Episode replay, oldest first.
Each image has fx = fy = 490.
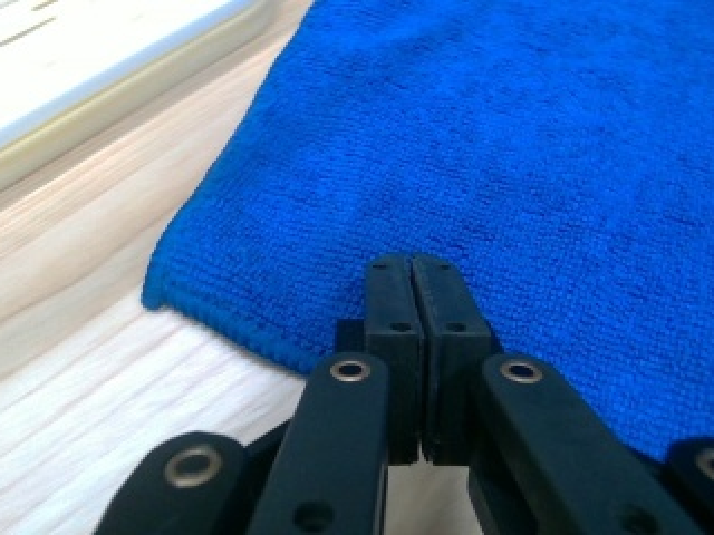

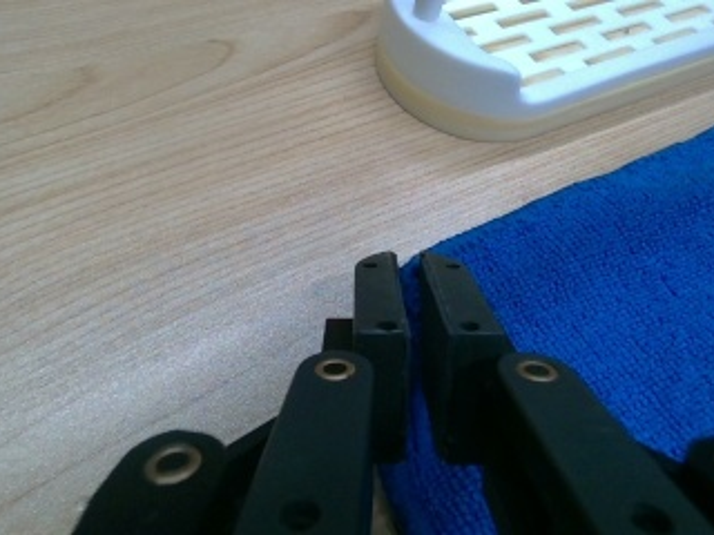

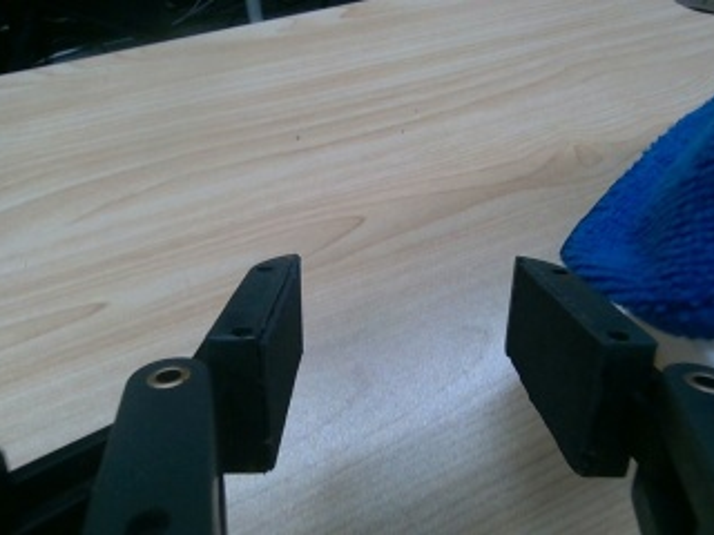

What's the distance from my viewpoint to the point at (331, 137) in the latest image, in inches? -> 8.8 inches
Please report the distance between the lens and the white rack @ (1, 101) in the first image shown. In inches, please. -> 5.2 inches
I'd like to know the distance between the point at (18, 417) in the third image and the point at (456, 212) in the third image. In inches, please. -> 6.4 inches
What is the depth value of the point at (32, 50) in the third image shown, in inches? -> 54.3 inches
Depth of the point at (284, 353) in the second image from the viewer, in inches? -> 4.3 inches
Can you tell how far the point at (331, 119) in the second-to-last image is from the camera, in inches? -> 5.7 inches
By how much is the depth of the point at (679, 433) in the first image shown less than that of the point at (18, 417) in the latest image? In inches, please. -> 2.3 inches
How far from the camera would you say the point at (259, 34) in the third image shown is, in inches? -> 11.2 inches
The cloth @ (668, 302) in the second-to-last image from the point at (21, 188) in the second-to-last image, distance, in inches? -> 6.6 inches
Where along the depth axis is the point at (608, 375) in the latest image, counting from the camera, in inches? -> 2.8 inches
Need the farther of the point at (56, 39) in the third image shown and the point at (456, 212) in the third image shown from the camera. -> the point at (56, 39) in the third image shown
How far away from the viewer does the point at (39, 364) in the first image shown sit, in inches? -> 4.4 inches
